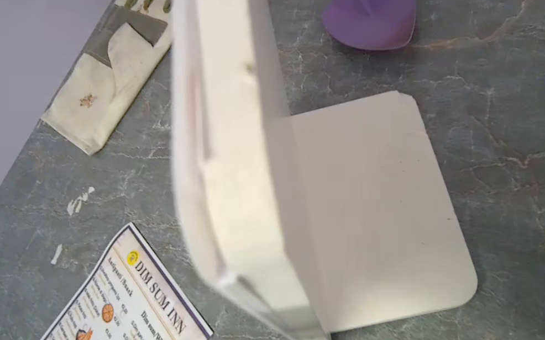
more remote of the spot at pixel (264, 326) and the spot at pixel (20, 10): The spot at pixel (20, 10).
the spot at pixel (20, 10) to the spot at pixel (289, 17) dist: 35.6 cm.
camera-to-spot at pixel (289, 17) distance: 36.5 cm.
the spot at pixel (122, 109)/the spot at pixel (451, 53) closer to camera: The spot at pixel (451, 53).
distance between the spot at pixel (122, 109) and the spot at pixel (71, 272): 16.6 cm.
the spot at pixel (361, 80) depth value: 30.0 cm.
